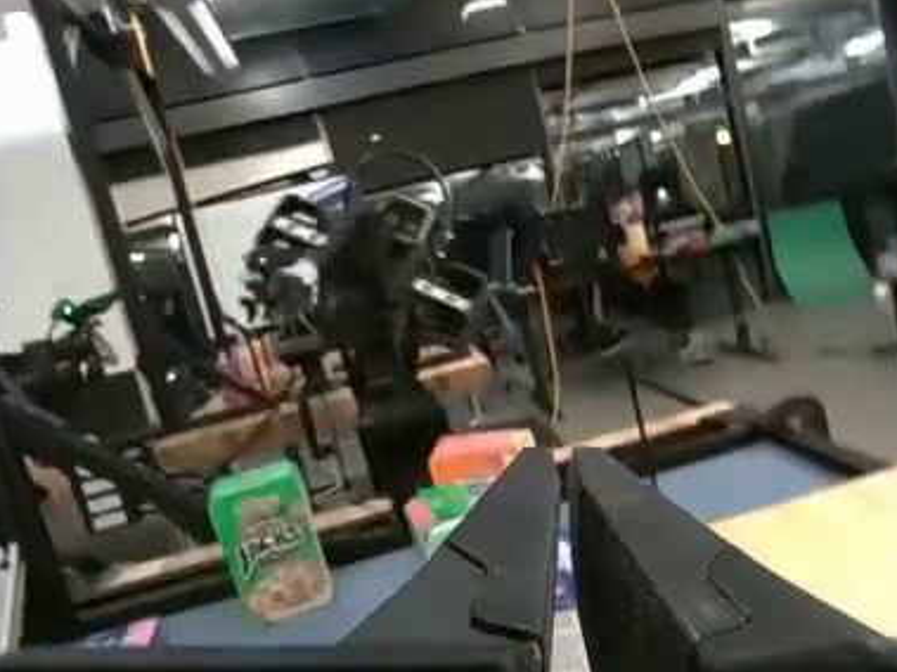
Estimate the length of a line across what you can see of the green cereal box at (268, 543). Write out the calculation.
Real size ~ 7.8 cm
Opposite edges: (225, 558), (315, 528)
Size in the image = sqrt((315 - 225)**2 + (558 - 528)**2) = 95 px
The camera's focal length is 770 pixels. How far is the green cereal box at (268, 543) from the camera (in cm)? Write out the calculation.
Depth = focal length * real size / size in the image = 770 * 7.8 / 95 = 63.2 cm
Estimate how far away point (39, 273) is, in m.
2.741
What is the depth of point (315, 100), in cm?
295.8
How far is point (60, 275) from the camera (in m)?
2.761
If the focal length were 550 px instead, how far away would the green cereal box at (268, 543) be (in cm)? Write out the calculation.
Depth = focal length * real size / size in the image = 550 * 7.8 / 95 = 45.2 cm
